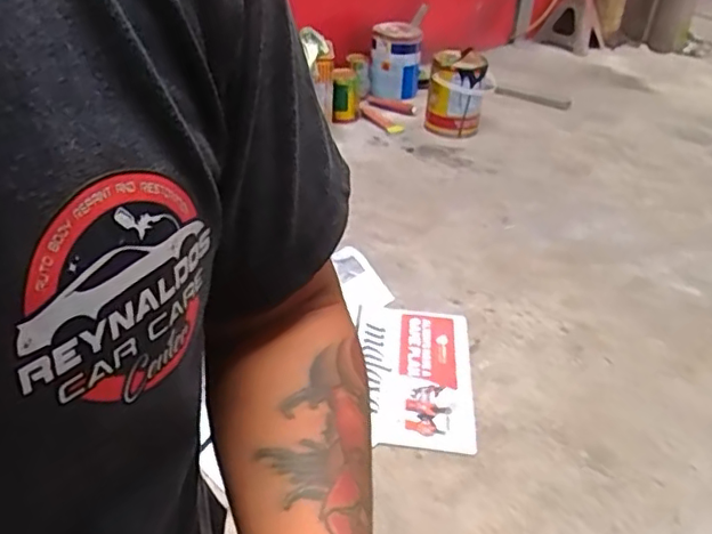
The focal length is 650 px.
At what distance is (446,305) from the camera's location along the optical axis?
48.69 inches

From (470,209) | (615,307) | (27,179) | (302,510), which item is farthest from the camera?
(470,209)

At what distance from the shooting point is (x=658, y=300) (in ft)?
4.06

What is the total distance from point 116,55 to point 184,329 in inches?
3.61

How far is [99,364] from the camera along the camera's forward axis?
0.20 metres

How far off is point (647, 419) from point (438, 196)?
0.74m

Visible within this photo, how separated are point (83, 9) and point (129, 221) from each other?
2.40 inches

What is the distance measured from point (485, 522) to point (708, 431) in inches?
16.38

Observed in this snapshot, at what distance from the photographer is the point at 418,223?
1.46 meters

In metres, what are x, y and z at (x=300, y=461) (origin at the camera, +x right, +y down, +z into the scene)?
(-0.025, 0.089, 0.297)

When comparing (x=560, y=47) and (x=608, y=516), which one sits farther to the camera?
(x=560, y=47)

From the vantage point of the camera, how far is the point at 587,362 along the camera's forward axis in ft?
3.62

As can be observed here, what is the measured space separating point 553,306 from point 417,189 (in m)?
0.51

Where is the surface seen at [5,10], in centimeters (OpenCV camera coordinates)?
(-9.0, -6.6, 16.6)

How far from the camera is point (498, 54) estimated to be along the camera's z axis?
2.48m

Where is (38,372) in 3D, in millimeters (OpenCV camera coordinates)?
(-89, 30, 182)

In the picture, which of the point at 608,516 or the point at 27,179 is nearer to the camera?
the point at 27,179

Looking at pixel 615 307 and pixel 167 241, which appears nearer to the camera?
pixel 167 241

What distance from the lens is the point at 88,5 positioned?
0.18 meters

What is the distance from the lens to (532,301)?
124.6 cm

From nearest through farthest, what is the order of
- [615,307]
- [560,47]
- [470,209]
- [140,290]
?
[140,290]
[615,307]
[470,209]
[560,47]

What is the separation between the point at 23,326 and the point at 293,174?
0.14 metres

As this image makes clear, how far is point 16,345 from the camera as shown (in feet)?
0.58
